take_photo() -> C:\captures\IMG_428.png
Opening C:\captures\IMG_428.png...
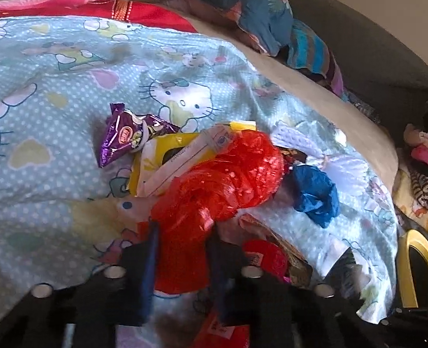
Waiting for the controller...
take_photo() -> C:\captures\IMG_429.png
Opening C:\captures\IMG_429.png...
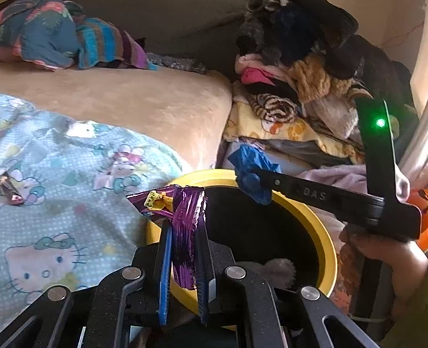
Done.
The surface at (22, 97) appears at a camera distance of 0.549 metres.
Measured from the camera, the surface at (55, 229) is 0.229 metres away.
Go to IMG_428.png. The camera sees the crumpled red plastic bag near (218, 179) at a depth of 0.127 metres.
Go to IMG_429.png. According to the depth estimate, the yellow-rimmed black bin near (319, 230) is 0.349 metres from the camera.
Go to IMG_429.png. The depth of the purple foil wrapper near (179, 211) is 0.115 metres.
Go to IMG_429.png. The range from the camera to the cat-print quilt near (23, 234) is 0.202 metres.
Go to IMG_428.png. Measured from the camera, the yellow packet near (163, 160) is 0.172 metres away.
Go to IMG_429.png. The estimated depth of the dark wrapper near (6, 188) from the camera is 0.241 metres.
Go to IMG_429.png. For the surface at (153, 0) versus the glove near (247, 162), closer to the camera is the glove near (247, 162).
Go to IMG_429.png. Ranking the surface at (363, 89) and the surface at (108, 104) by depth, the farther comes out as the surface at (363, 89).
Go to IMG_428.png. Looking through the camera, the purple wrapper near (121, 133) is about 0.169 metres away.
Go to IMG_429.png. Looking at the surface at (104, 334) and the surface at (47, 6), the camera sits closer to the surface at (104, 334).
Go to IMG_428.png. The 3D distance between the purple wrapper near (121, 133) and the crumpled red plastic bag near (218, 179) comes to 0.089 metres.
